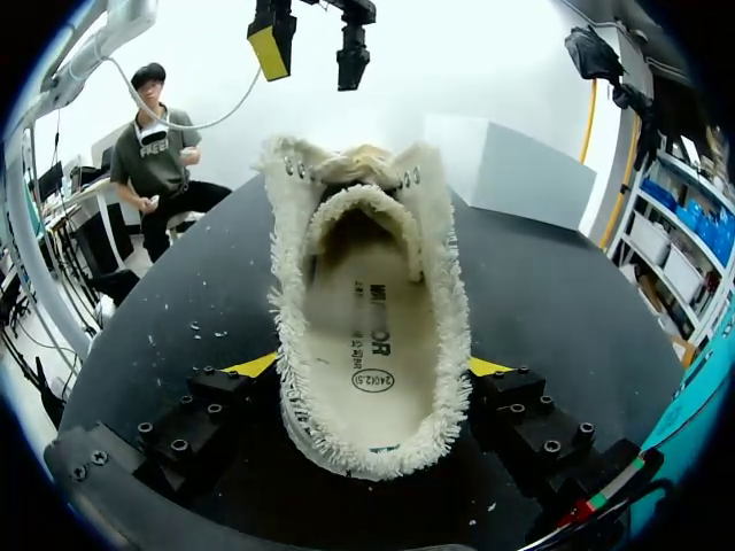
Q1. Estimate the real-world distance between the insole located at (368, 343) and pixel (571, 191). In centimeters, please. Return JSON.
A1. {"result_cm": 47.8}

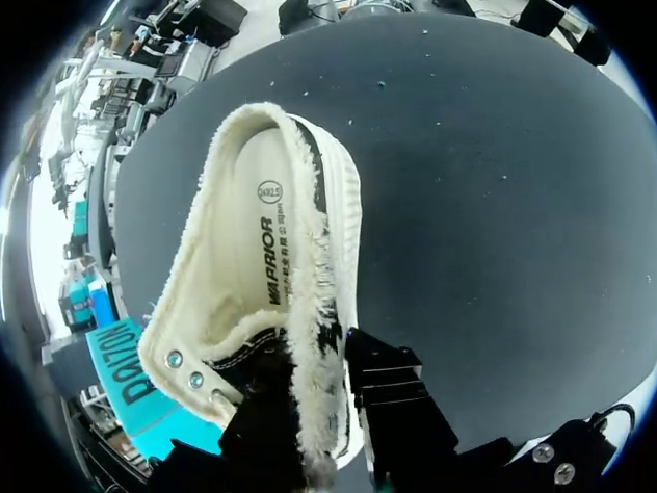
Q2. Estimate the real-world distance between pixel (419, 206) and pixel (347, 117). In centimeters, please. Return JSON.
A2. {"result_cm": 7.0}

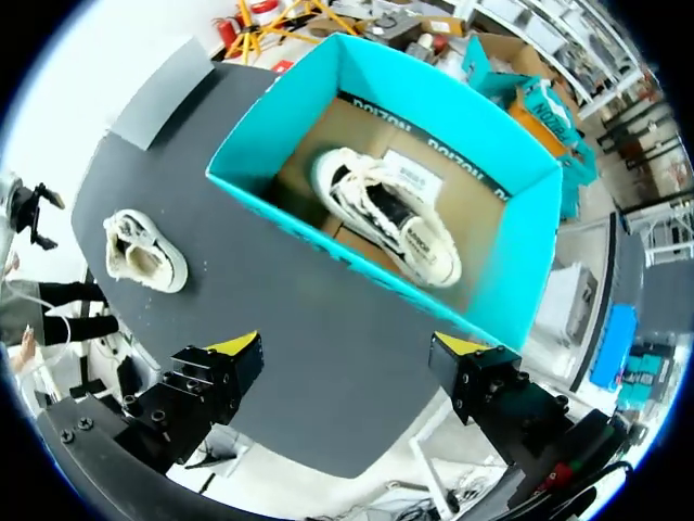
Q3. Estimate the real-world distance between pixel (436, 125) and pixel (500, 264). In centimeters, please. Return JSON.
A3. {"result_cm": 24.8}

